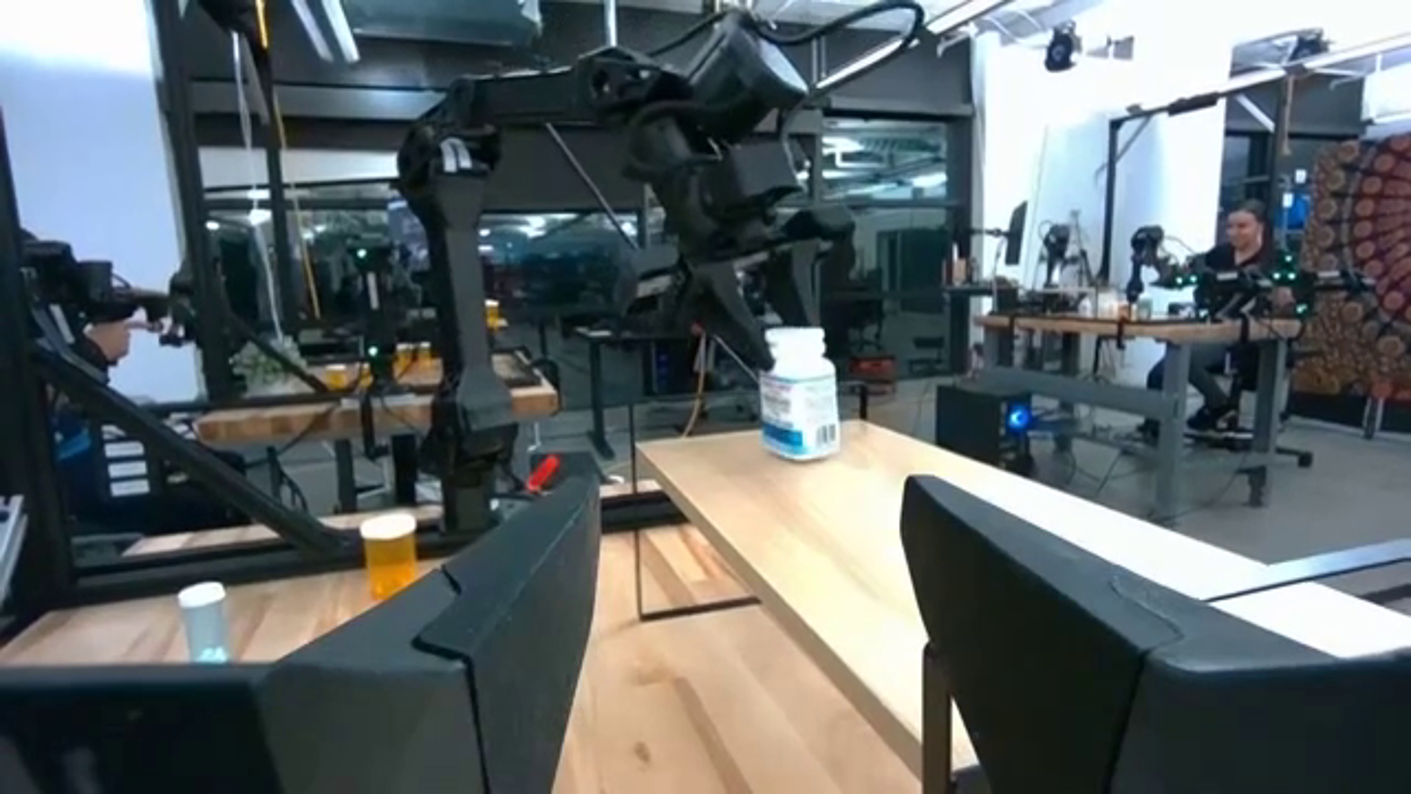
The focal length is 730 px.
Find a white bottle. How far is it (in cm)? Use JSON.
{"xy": [801, 382], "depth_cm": 46.8}
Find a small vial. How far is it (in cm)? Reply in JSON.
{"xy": [203, 596], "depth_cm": 52.0}
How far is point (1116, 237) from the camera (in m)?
4.308
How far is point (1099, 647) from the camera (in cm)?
6.6
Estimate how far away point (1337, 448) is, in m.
3.665
